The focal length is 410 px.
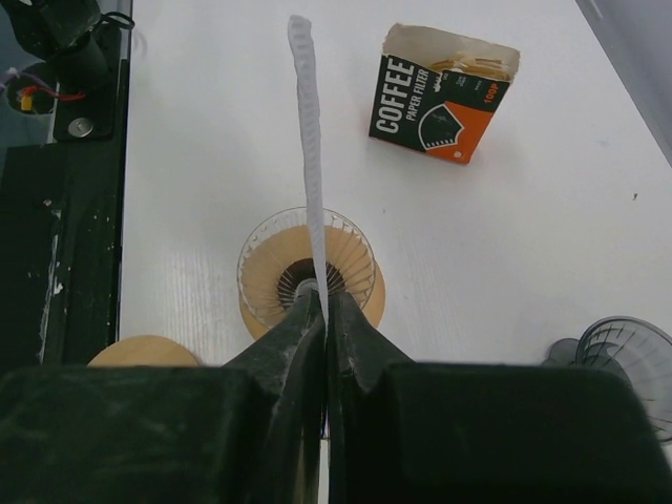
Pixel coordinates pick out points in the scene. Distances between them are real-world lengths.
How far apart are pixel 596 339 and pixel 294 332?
0.383 metres

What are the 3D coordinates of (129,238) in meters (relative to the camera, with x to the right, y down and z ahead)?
(-0.229, -0.011, 0.460)

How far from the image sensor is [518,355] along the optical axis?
0.429m

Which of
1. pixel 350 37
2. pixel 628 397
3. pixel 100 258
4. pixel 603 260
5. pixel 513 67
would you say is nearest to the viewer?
pixel 628 397

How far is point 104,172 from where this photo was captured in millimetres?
490

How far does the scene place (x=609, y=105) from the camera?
0.576 m

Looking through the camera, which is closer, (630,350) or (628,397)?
(628,397)

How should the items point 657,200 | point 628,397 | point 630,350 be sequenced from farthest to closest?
point 657,200 > point 630,350 > point 628,397

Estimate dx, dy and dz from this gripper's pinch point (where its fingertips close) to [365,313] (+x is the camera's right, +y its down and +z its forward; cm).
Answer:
(2.8, 3.3, 17.9)

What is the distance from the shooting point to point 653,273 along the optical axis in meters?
0.475

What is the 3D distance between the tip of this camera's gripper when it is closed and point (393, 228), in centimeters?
34.3

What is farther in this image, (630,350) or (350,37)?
(350,37)

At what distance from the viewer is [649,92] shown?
58.9 centimetres

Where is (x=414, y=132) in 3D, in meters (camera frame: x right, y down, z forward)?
(0.098, -0.140, 0.498)

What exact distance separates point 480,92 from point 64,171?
1.581ft

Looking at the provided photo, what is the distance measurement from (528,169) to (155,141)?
1.557 ft

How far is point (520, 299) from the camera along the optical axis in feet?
1.490

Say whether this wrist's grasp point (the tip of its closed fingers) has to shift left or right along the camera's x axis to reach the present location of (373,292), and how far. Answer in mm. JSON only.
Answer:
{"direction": "right", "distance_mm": 35}

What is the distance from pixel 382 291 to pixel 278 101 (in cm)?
33.4

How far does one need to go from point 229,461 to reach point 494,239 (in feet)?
1.616

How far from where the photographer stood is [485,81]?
0.409m

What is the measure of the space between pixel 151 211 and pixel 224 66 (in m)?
0.239

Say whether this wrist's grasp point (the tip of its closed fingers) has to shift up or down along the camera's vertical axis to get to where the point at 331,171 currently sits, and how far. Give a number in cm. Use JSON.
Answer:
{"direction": "up", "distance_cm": 11.4}

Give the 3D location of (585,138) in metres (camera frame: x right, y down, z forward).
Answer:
(0.340, -0.149, 0.551)

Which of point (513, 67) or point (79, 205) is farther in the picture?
point (79, 205)

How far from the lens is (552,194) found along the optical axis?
0.511m

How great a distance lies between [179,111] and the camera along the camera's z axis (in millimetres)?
535
